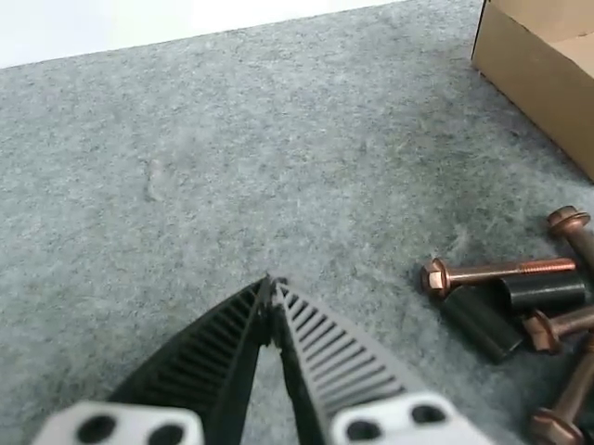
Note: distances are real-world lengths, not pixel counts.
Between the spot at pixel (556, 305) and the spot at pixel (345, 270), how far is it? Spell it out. Ten centimetres
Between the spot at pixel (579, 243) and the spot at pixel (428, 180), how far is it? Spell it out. Eight centimetres
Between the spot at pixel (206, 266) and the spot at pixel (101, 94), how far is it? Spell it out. Twenty-two centimetres
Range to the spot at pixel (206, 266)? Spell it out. Twenty-three centimetres
